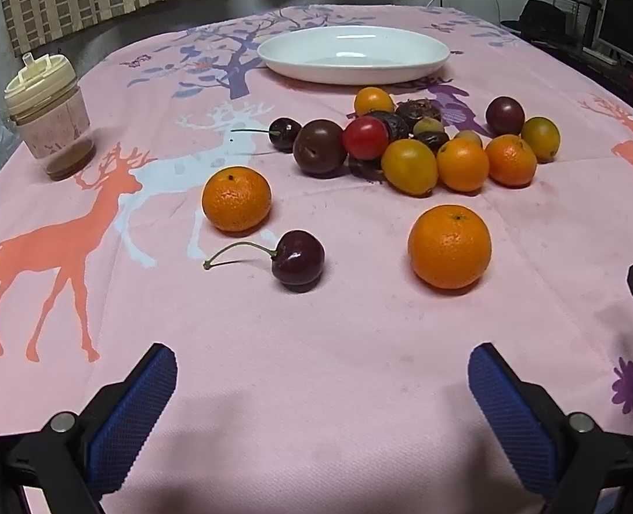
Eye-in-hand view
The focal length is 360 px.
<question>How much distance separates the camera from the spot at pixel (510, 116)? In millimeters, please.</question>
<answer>Approx. 271 mm.</answer>
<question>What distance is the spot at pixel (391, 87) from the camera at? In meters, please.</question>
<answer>Approx. 0.373 m.</answer>
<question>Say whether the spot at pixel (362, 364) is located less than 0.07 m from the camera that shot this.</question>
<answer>Nope.</answer>
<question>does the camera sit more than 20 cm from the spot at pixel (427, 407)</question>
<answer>Nope.</answer>
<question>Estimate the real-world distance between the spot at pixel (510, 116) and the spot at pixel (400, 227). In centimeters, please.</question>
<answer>Approx. 17.3 cm.</answer>
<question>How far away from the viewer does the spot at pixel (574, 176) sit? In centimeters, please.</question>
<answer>Approx. 24.5 cm.</answer>
